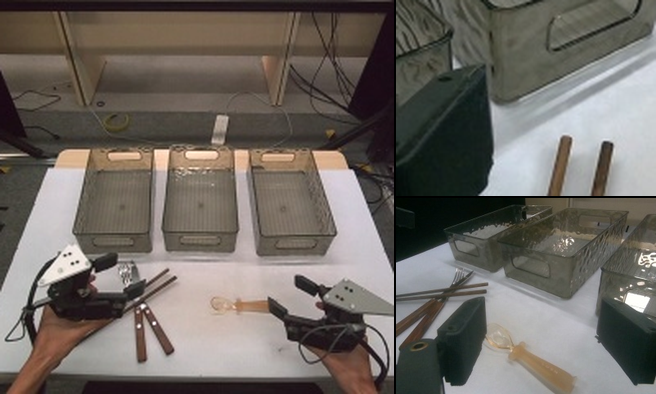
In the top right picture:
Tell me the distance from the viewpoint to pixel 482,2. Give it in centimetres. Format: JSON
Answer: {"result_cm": 23.5}
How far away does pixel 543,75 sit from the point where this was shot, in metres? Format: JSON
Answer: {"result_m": 0.284}
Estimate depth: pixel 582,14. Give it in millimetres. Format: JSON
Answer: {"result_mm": 347}
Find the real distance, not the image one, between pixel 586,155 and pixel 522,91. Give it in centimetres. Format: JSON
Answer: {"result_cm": 6.0}
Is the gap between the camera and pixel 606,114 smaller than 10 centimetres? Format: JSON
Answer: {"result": false}
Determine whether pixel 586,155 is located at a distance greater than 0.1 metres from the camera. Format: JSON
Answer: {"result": true}
